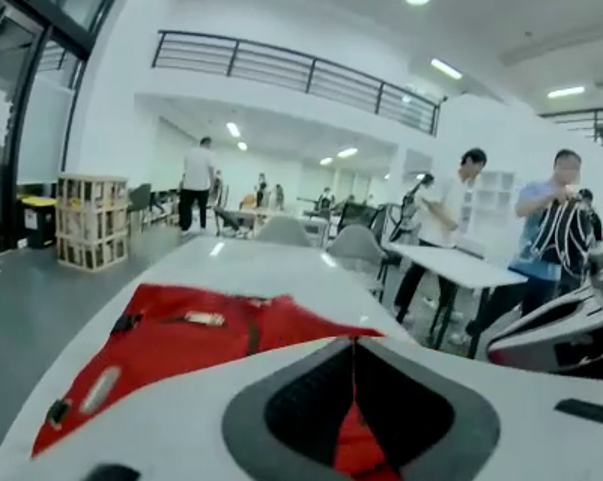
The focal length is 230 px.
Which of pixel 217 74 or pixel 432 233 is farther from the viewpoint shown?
pixel 217 74

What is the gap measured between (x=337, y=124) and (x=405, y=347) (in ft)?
14.777

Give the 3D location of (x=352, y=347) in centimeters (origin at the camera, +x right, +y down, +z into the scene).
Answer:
(2.2, 5.0, 9.8)

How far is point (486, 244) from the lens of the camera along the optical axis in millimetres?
2796

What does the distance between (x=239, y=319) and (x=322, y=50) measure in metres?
5.047

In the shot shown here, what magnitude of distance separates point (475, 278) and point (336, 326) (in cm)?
92.8

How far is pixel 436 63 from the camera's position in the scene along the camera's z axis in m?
3.827

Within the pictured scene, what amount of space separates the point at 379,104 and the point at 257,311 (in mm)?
4883

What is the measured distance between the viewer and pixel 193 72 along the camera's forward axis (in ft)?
11.232

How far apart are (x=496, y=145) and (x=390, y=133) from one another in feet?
6.848

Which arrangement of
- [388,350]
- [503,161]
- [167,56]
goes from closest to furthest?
[388,350], [503,161], [167,56]

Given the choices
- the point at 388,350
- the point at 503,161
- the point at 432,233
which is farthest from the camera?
the point at 503,161

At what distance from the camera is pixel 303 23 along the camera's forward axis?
11.172 ft

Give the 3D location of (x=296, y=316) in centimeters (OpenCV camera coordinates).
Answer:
(-0.9, 11.9, 35.3)

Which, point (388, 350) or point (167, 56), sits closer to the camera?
point (388, 350)

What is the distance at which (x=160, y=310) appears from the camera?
0.270 m

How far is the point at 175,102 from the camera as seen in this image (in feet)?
12.510

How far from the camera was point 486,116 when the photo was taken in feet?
9.232

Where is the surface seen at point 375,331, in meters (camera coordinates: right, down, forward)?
(0.136, 0.178, 0.408)

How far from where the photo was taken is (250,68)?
11.760 feet

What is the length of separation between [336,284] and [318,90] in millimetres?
4297

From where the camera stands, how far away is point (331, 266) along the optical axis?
0.932 m
